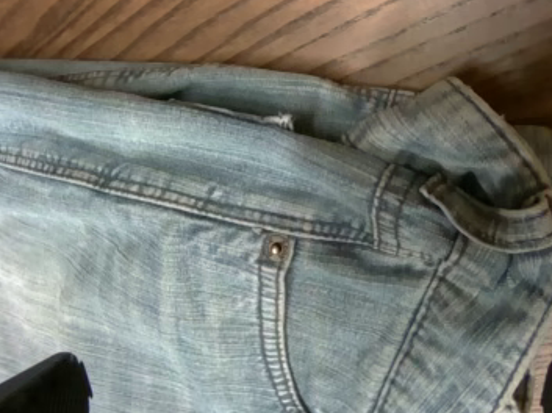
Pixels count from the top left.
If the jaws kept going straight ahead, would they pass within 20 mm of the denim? no
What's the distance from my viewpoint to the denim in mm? about 205 mm
